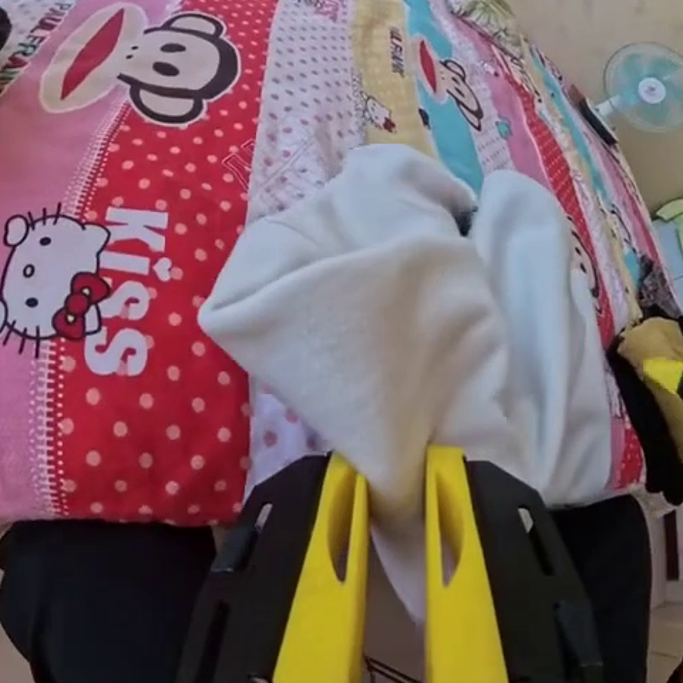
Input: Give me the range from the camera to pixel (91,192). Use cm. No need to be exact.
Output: In camera coordinates, pixel (91,192) has a depth of 23 cm.
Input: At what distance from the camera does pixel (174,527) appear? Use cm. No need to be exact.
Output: The distance from the camera to pixel (174,527) is 22 cm.
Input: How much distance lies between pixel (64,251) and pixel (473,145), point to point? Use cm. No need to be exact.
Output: distance from pixel (64,251) to pixel (473,145) is roughly 55 cm
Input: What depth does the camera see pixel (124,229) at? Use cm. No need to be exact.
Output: Along the camera's viewing axis, pixel (124,229) is 23 cm out.
